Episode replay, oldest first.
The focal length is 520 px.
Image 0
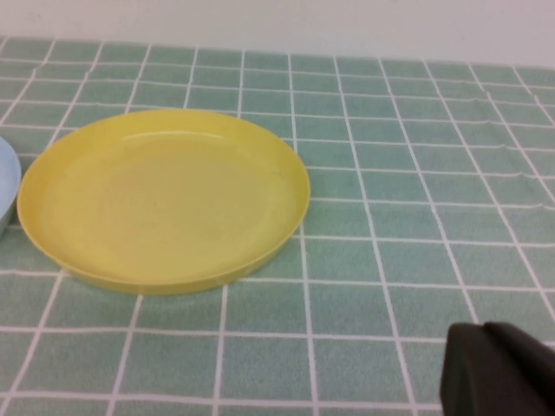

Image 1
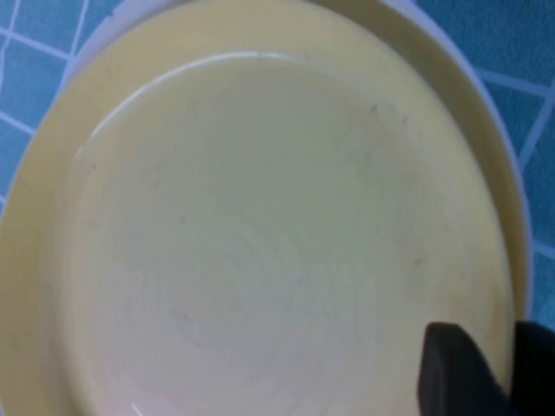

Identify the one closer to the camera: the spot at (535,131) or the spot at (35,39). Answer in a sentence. The spot at (535,131) sits closer.
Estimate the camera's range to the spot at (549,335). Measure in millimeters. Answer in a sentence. That's 105 mm.
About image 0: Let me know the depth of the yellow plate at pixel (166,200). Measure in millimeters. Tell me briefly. Approximately 379 mm.
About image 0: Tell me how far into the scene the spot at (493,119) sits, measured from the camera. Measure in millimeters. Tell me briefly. 500 mm from the camera.
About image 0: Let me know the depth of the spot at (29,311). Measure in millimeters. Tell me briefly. Roughly 303 mm.
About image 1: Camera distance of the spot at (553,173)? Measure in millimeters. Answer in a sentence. The camera is 176 mm from the spot at (553,173).
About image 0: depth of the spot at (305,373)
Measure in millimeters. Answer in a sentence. The camera is 286 mm from the spot at (305,373).
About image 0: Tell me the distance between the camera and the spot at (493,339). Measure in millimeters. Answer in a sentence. It's about 102 mm away.
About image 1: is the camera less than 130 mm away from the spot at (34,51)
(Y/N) N
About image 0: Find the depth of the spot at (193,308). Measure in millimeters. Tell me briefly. 312 mm from the camera.
